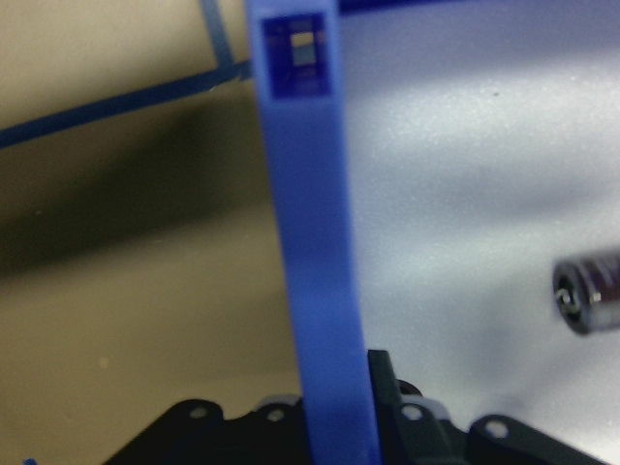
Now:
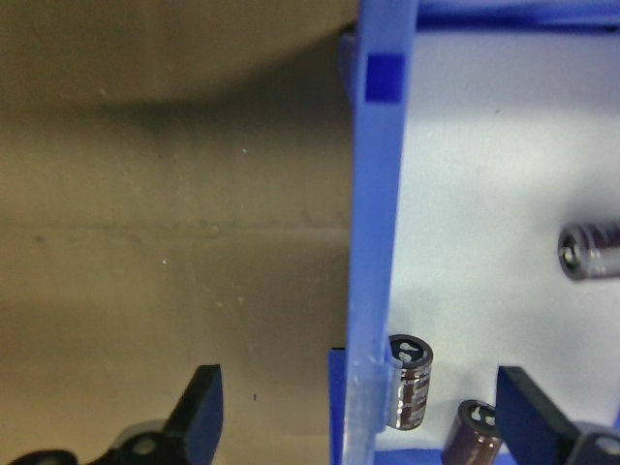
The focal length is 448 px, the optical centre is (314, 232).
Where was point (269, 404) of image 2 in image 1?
out of view
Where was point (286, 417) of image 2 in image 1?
out of view
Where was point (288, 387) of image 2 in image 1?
out of view
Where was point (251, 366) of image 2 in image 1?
out of view
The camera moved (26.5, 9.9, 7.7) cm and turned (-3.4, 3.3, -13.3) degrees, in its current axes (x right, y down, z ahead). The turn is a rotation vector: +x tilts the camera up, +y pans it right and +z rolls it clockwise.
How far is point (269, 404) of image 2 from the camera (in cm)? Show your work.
Same point in image 1: out of view, so can't triangulate
Estimated depth ~ 32.2 cm
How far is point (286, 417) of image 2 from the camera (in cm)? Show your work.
Same point in image 1: out of view, so can't triangulate
Estimated depth ~ 32.7 cm
